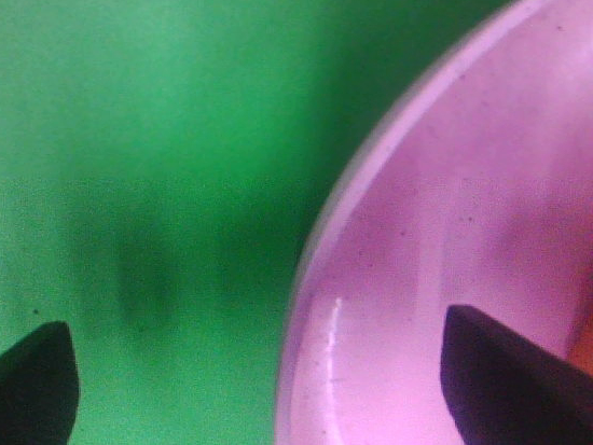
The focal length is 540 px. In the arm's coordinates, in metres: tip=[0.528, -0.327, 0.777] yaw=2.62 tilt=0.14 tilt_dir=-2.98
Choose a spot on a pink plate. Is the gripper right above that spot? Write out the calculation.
Pink plate: pixel (459, 205)
Where the gripper would land: (241, 323)
Error right in the picture: about 0.052 m
Error up in the picture: about 0.031 m
Picture right, in the arm's axes = (cos(yaw), sin(yaw)) = (cos(2.62), sin(2.62)) = (-0.867, 0.498)
Picture up, in the arm's axes = (-sin(yaw), cos(yaw)) = (-0.498, -0.867)
Move = error right * picture right + error up * picture up = 0.052 * (-0.867, 0.498) + 0.031 * (-0.498, -0.867) = (-0.061, -0.001) m
New position = tip + move = (0.528, -0.327) + (-0.061, -0.001) = (0.467, -0.328) m
Length of the move = sqrt((-0.061)^2 + (-0.001)^2) = 0.061 m
Lined up (within 0.02 m)? 0.061 >= 0.02, so no
